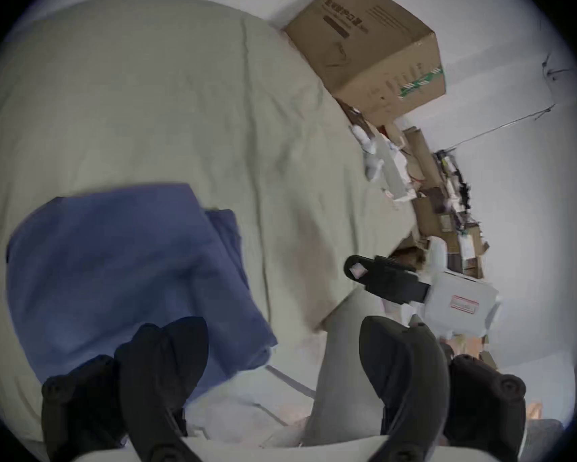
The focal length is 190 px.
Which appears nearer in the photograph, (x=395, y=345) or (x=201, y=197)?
(x=395, y=345)

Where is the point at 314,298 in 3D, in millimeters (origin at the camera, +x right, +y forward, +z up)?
(38, 264, -98)

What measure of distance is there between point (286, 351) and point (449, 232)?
146.6 cm

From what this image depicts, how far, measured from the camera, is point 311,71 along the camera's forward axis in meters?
0.56

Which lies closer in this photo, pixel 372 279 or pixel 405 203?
pixel 372 279

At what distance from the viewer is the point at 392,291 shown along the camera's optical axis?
210 mm

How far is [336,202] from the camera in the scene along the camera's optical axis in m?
0.37

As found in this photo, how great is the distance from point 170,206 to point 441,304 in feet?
1.03

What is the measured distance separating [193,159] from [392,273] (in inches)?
10.92

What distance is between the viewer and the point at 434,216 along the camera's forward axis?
1154mm

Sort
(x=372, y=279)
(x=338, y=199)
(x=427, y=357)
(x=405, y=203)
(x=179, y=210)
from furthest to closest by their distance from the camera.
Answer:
(x=405, y=203) → (x=338, y=199) → (x=372, y=279) → (x=179, y=210) → (x=427, y=357)

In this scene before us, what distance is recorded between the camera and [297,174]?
1.015 feet

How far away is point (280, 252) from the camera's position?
24.4 centimetres

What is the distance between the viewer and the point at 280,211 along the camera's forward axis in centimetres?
26.1

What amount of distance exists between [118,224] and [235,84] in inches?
12.06

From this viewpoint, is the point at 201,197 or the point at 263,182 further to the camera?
the point at 263,182

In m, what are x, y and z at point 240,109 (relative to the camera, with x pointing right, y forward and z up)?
(-0.076, 0.264, 0.197)

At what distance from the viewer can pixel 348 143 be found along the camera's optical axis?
0.52 m

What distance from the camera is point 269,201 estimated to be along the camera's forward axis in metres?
0.25

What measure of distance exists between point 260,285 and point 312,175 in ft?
0.72

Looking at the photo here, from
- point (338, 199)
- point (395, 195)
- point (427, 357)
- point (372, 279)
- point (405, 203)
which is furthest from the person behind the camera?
point (405, 203)

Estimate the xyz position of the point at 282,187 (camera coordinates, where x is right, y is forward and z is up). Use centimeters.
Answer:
(-0.8, 27.7, 6.5)

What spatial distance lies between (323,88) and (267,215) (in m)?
0.60
